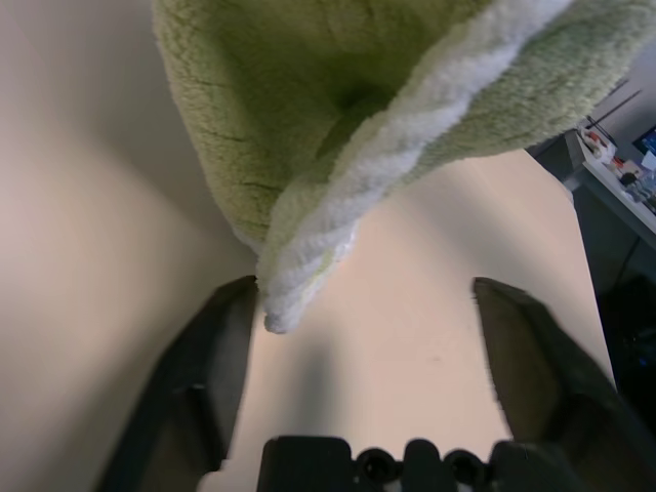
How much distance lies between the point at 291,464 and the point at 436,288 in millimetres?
197

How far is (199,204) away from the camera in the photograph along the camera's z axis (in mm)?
172

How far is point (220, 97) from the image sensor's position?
113mm

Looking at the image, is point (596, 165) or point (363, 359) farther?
point (596, 165)

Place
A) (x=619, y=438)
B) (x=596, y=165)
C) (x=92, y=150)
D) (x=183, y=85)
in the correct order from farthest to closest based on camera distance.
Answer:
(x=596, y=165) > (x=92, y=150) > (x=183, y=85) > (x=619, y=438)

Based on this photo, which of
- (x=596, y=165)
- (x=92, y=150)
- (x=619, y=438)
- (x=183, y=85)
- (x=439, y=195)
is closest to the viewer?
(x=619, y=438)

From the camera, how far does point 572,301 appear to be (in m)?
0.370

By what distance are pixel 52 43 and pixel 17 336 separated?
5.75 inches

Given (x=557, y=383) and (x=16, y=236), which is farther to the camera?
(x=16, y=236)

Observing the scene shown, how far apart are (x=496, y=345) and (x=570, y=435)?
0.033 meters

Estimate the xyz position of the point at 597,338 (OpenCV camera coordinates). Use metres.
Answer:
(0.233, 0.079, 0.349)

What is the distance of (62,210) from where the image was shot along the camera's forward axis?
5.32 inches

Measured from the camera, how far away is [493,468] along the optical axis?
60 mm

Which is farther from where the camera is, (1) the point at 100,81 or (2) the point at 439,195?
(2) the point at 439,195

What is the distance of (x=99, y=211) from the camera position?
0.471 feet

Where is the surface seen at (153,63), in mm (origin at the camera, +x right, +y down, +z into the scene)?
(-96, -101, 216)

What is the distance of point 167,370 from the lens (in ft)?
0.258

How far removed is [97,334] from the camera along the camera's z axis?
0.118 meters

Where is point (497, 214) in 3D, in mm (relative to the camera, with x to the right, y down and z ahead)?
(164, -33, 394)

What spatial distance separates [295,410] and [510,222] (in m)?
0.336

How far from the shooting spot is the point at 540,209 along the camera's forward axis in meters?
0.499

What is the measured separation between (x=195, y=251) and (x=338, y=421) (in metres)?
0.084

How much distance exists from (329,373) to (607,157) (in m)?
1.809
